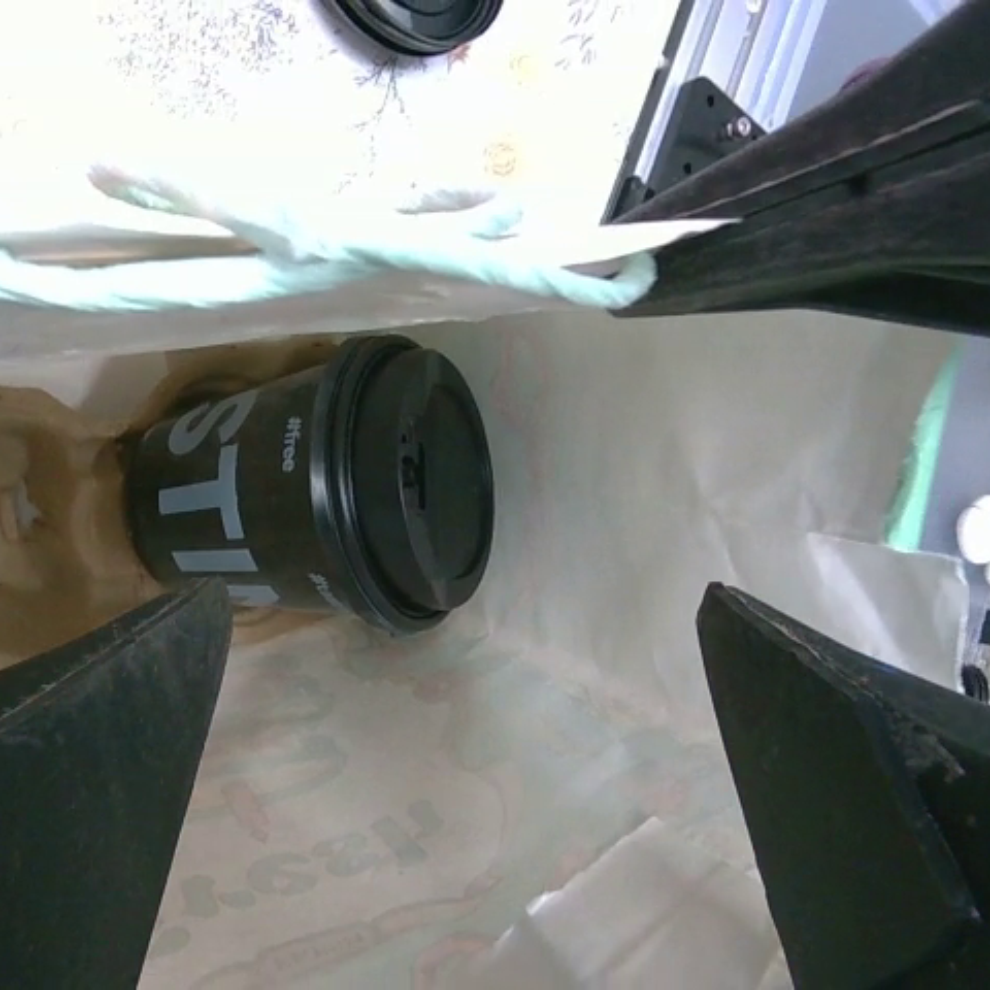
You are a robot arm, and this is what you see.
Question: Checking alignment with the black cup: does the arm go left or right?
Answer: left

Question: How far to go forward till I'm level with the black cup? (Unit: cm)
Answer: roughly 5 cm

